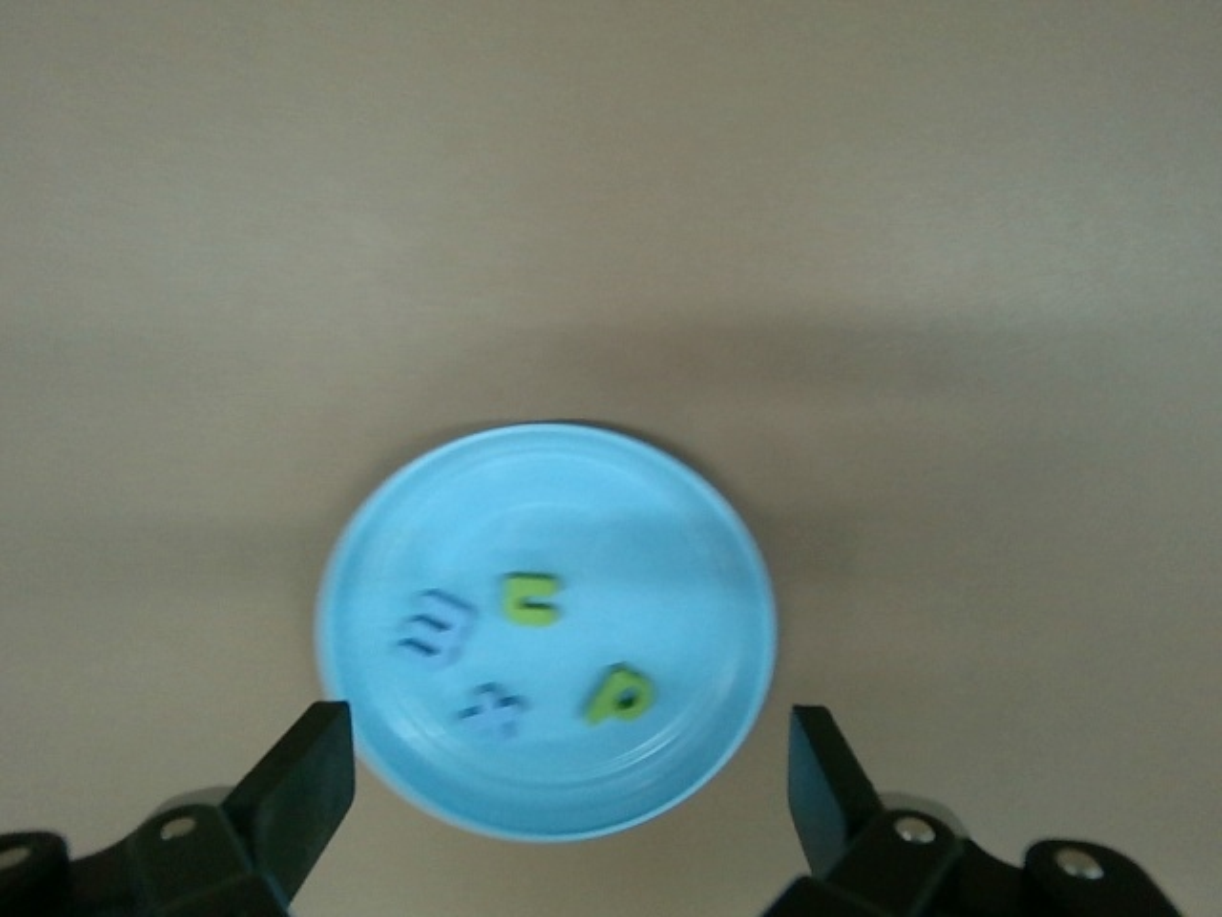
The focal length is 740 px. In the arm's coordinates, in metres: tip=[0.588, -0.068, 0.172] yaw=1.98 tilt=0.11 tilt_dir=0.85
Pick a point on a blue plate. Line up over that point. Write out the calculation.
Blue plate: at (548, 621)
Spot straight below the gripper: (576, 532)
Gap right in the image ~ -0.013 m
Gap up in the image ~ -0.040 m
Image right, in the arm's axes = (cos(yaw), sin(yaw)) = (cos(1.98), sin(1.98)) = (-0.398, 0.917)
Image up, in the arm's axes = (-sin(yaw), cos(yaw)) = (-0.917, -0.398)
Move = gap right * image right + gap up * image up = -0.013 * (-0.398, 0.917) + (-0.040) * (-0.917, -0.398) = (0.042, 0.004) m
Target = tip + move = (0.588, -0.068) + (0.042, 0.004) = (0.630, -0.064) m
Distance to move = sqrt(0.042**2 + 0.004**2) = 0.042 m
Lined up to begin with (within 0.02 m)? 0.042 >= 0.02, so no
